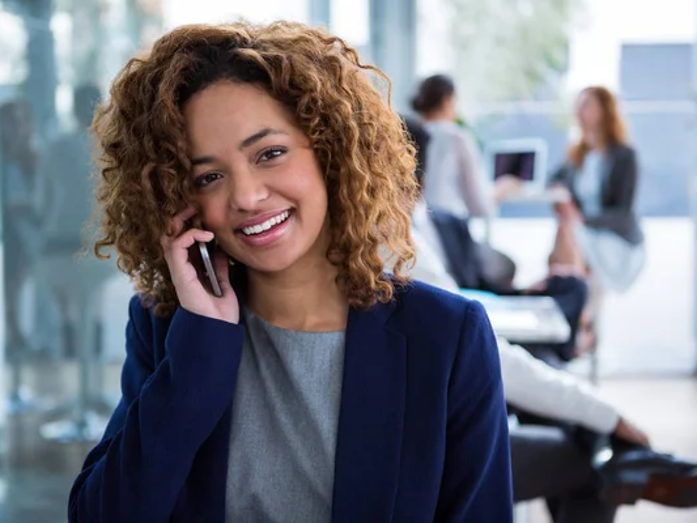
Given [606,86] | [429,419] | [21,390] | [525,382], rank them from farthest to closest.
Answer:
[606,86], [21,390], [525,382], [429,419]

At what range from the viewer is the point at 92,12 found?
2956 millimetres

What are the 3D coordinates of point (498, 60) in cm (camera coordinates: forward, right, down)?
(633, 87, -116)

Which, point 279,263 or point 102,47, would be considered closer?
point 279,263

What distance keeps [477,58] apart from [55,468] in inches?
162

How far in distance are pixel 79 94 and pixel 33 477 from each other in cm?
104

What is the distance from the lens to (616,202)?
608cm

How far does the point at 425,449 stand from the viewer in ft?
4.79

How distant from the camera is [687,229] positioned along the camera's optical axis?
6.18m

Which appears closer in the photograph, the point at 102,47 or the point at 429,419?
the point at 429,419

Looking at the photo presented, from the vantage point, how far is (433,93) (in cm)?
546

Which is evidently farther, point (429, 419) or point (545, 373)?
point (545, 373)

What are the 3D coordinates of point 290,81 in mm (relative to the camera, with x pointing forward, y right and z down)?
(1441, -76, -236)

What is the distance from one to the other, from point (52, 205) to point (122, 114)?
150 cm

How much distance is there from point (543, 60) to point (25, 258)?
13.5 ft

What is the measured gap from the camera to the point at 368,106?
1539mm

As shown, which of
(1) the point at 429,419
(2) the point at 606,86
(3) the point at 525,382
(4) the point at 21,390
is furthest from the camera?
(2) the point at 606,86

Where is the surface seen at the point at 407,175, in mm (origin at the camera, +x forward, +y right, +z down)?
(1664, 89, -130)

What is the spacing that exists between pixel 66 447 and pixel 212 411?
1.67 m

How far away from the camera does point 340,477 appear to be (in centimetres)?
144

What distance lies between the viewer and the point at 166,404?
144 cm

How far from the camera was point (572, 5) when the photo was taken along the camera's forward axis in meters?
6.20

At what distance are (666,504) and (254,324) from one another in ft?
2.99
